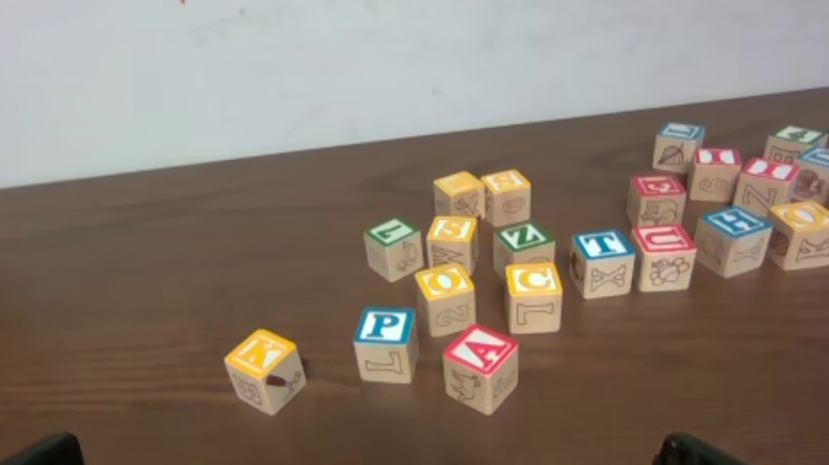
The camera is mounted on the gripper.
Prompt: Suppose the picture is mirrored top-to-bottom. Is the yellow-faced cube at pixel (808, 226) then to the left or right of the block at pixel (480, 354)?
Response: right

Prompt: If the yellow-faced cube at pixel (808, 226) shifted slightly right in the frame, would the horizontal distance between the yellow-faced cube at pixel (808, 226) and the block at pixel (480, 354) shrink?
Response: no

